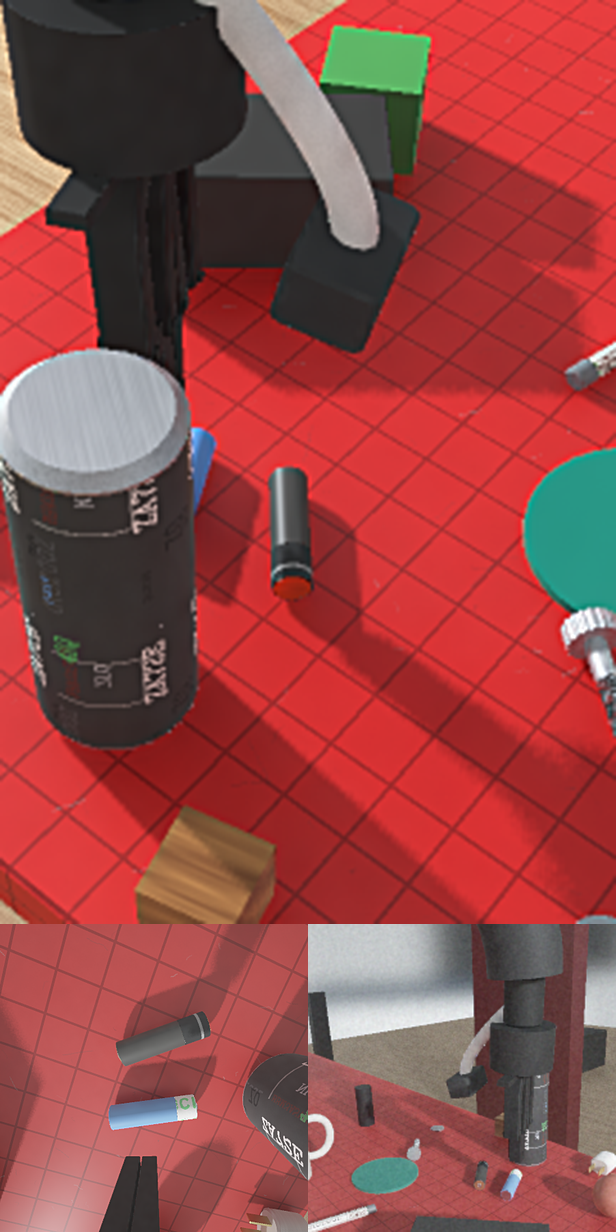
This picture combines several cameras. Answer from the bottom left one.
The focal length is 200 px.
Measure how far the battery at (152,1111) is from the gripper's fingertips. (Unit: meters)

0.033 m

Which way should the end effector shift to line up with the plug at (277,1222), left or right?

Right

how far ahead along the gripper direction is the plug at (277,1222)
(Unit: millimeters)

30 mm

